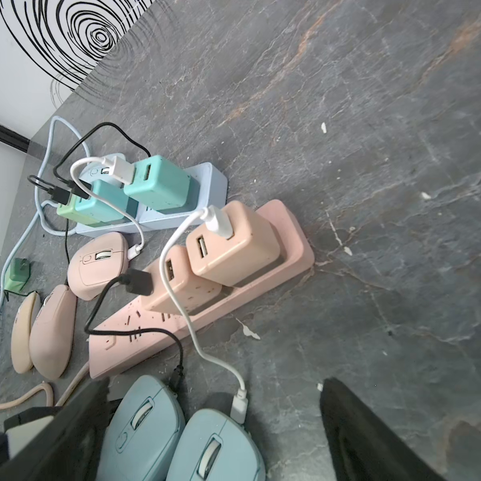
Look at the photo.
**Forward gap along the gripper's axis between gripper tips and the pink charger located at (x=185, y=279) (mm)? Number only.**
60

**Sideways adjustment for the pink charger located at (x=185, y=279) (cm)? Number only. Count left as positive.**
2

